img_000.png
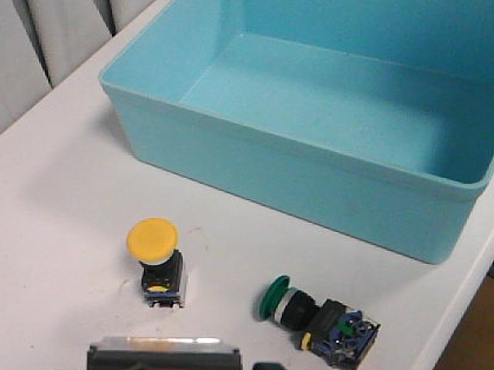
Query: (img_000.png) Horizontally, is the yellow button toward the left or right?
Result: left
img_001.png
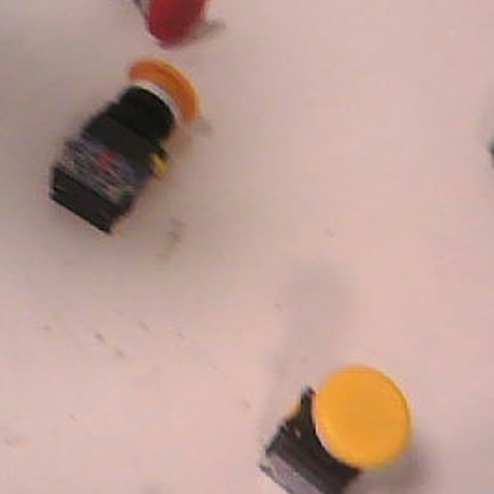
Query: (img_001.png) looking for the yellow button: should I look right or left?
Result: right
